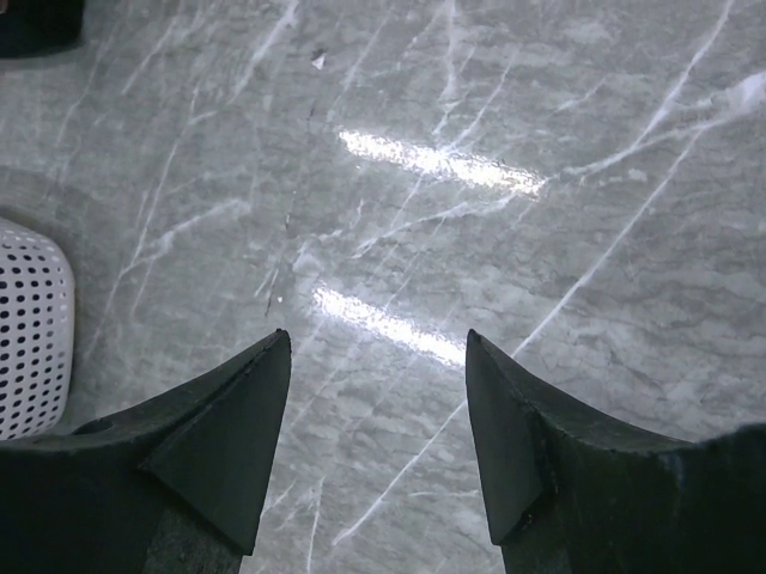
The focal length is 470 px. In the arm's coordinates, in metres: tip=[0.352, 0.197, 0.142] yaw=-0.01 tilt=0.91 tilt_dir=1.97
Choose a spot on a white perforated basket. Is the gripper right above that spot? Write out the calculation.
White perforated basket: pixel (36, 274)
Where the gripper would land: (490, 305)
Gap right in the picture ≈ -0.375 m
Gap up in the picture ≈ 0.011 m
Picture right, in the arm's axes = (cos(yaw), sin(yaw)) = (cos(-0.01), sin(-0.01)) = (1.000, -0.010)
Picture up, in the arm's axes = (-sin(yaw), cos(yaw)) = (0.010, 1.000)
Move = gap right × picture right + gap up × picture up = -0.375 × (1.000, -0.010) + 0.011 × (0.010, 1.000) = (-0.375, 0.015) m
New position = tip + move = (0.352, 0.197) + (-0.375, 0.015) = (-0.023, 0.212) m
Distance to move = √((-0.375)² + 0.015²) = 0.375 m
Lined up (within 0.02 m)? 0.375 ≥ 0.02, so no
